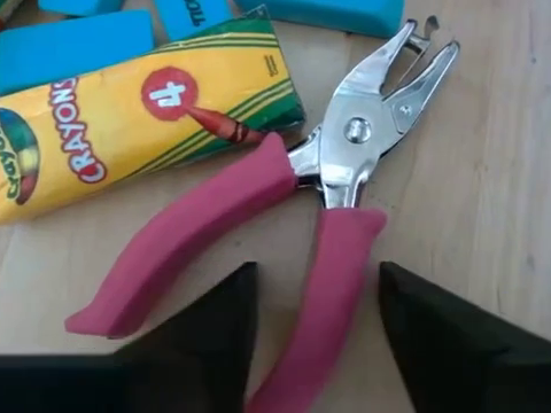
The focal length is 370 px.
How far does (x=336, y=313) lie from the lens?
0.085 m

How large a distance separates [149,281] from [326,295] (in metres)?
0.041

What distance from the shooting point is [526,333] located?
6.5cm

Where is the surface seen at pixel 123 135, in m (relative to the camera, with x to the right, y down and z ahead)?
(-0.038, -0.017, 0.092)

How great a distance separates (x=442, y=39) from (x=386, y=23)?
18 millimetres

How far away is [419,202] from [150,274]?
74 mm

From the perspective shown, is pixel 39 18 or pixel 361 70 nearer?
pixel 361 70

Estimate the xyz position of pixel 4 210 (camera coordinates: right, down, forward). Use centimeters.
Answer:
(-6.6, 0.1, 9.1)

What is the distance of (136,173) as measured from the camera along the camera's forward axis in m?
0.096

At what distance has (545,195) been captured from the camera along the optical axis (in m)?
0.109

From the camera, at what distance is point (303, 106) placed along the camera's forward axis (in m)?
0.111

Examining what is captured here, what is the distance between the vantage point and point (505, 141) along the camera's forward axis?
0.343 ft

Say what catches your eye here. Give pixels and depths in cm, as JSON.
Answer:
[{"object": "yellow crayon packet", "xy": [130, 115], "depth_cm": 9.3}]

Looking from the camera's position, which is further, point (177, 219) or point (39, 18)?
point (39, 18)

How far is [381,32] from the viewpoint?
11.0cm

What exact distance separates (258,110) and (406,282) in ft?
0.184

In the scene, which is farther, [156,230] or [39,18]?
[39,18]

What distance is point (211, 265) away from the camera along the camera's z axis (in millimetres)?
104
